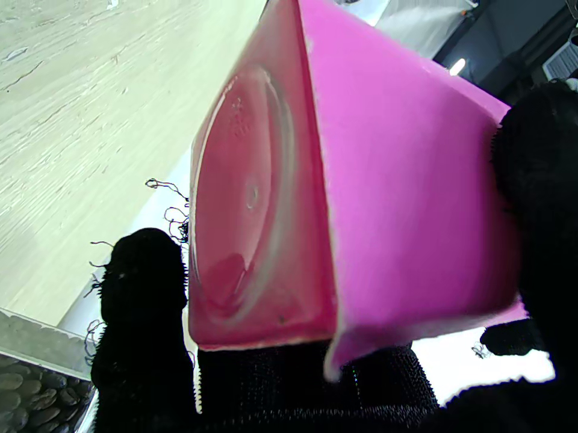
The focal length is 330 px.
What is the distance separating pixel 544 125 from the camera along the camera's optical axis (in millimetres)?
61

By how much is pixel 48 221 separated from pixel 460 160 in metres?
0.34

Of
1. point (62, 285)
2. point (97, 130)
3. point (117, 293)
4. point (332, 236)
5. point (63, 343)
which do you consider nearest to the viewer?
point (332, 236)

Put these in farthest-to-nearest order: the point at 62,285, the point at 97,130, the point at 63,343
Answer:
the point at 62,285 > the point at 97,130 > the point at 63,343

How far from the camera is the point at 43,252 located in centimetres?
32.4

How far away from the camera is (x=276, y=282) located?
0.07 meters

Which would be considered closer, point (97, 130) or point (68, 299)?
point (97, 130)

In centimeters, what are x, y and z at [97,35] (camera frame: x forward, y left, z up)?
(24.3, 13.4, 12.8)

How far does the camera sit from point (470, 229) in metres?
0.07

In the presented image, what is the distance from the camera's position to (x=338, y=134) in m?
0.06

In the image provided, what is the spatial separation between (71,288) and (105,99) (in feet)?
0.87

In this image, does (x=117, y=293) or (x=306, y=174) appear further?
(x=117, y=293)

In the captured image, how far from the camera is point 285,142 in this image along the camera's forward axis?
67 millimetres

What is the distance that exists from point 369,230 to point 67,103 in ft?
0.88

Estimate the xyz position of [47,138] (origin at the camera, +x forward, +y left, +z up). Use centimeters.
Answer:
(24.8, 17.0, 5.5)

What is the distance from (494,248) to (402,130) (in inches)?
1.31

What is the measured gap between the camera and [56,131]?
0.827ft

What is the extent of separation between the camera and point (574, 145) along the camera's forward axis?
0.06 metres

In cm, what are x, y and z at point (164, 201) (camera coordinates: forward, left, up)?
(63.1, 22.7, 2.7)

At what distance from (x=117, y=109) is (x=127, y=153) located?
0.08 meters

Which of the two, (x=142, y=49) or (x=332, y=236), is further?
(x=142, y=49)

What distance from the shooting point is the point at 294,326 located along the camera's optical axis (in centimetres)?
6.1

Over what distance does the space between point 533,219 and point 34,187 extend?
0.31m
